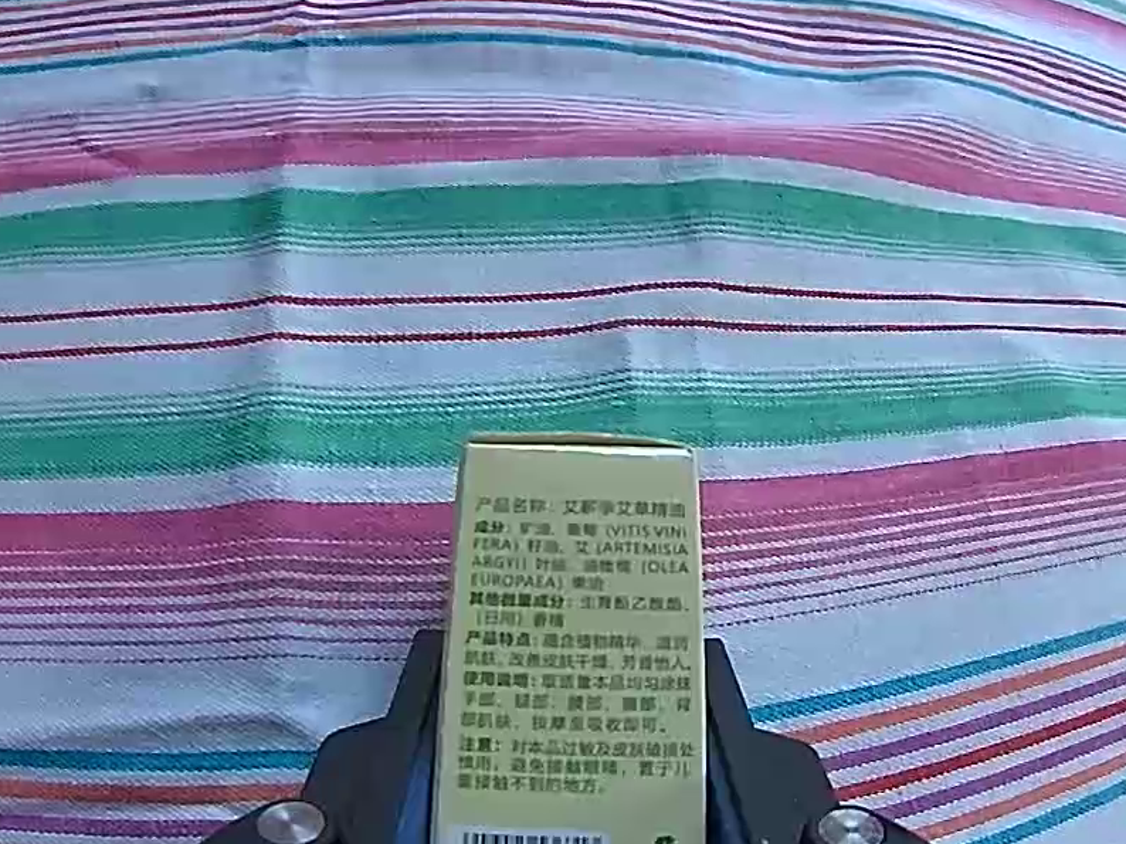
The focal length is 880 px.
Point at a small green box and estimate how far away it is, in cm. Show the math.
Location: (575, 718)
Edge pixels: (439, 723), (705, 740)
Apparent size = √((705 − 439)² + (740 − 723)²) = 267 px
True size ≈ 3.0 cm
Distance = focal length × true size ÷ apparent size = 880 × 3.0 ÷ 267 = 9.9 cm
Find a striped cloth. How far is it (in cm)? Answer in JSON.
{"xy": [426, 122], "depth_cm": 17.1}
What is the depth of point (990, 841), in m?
0.122
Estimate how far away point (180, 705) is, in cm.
11.3
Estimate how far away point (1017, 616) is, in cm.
14.2
